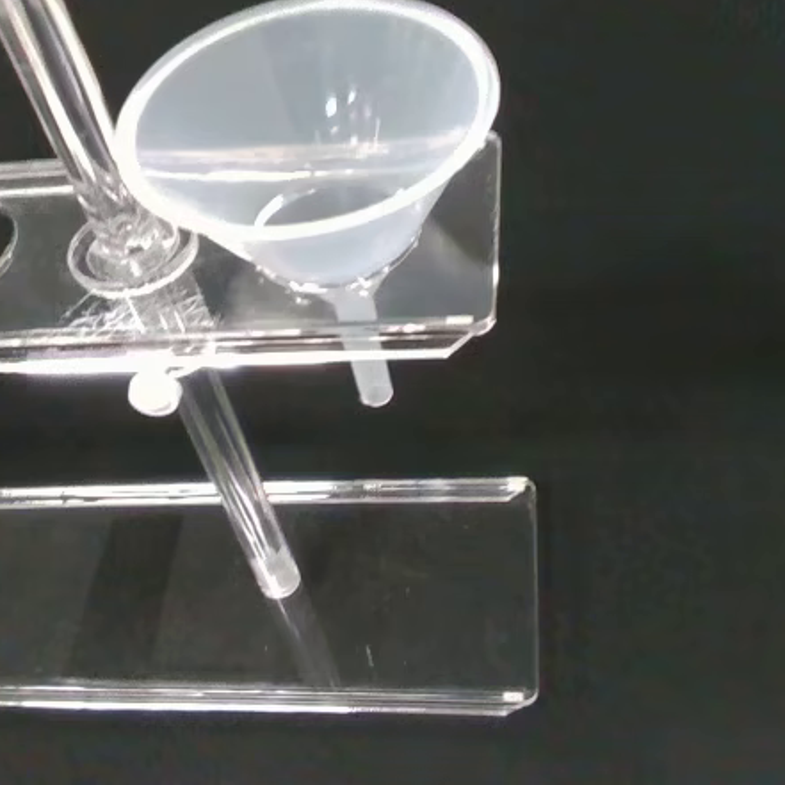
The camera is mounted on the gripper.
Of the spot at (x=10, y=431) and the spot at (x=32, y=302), the spot at (x=32, y=302) is higher.
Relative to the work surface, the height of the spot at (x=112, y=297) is 7.2 inches.
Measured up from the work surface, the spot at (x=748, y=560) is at 0.0 inches.
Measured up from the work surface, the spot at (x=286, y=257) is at 8.0 inches.
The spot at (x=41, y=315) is 7.2 inches above the work surface.
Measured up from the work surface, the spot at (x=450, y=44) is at 9.0 inches.
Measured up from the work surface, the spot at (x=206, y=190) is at 7.9 inches.
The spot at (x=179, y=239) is 7.3 inches above the work surface.
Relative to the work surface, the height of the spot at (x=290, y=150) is 7.8 inches.
